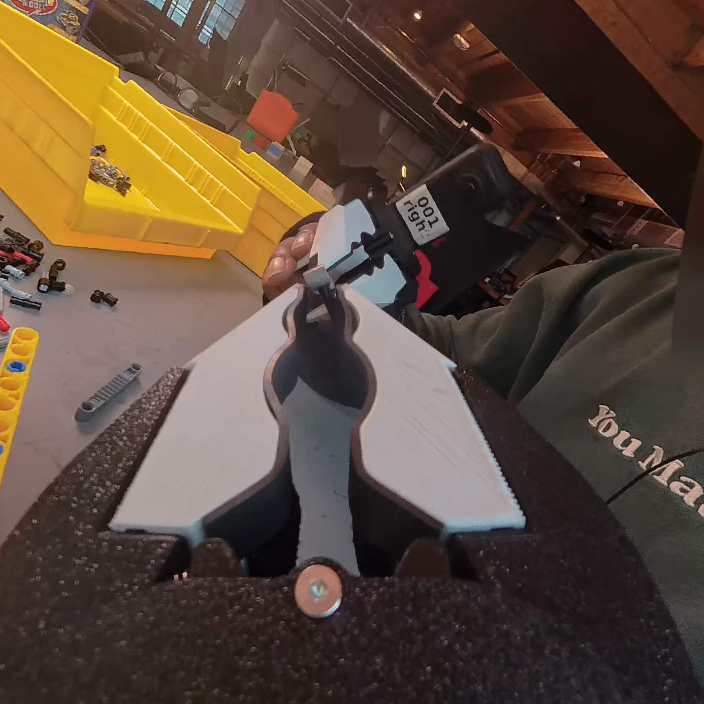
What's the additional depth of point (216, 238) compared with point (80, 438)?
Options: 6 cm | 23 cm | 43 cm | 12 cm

23 cm

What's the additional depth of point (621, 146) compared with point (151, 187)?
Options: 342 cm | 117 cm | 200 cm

342 cm

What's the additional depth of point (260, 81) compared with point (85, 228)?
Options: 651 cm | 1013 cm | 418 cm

418 cm

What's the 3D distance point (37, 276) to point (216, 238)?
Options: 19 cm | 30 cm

19 cm

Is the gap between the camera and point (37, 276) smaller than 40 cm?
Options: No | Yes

Yes

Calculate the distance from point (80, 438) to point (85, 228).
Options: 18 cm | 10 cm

18 cm

